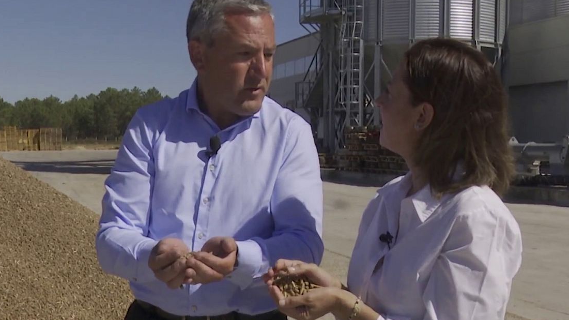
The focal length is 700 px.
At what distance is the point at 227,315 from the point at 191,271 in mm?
373

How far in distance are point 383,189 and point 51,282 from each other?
3131mm

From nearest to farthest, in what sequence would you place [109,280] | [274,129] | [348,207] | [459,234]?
[459,234], [274,129], [109,280], [348,207]

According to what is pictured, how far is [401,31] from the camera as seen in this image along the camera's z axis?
25.9 meters

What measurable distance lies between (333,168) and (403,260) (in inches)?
1055

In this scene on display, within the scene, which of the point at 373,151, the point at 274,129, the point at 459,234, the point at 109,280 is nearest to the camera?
the point at 459,234

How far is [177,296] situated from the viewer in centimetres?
217

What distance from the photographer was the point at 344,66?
27.1 metres

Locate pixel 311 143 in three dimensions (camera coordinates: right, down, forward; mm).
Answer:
(95, -58, 2441)

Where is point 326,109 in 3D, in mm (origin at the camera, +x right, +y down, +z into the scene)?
(1736, -2082, 28840)

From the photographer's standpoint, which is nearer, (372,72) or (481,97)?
(481,97)

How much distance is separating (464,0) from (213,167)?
24925 mm

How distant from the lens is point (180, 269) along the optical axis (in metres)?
1.91

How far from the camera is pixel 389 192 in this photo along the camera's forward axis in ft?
6.80

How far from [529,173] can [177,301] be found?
18295 millimetres

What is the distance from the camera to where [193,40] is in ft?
7.52

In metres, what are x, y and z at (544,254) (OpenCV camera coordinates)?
(3.80, 1.39, 10.36)

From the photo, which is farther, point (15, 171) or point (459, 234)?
point (15, 171)

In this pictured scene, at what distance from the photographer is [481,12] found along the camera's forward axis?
2562 cm

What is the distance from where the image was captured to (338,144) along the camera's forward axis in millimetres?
28588

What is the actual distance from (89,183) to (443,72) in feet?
72.0

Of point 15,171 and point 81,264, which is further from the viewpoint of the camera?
point 15,171

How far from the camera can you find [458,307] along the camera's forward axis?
1.76 m
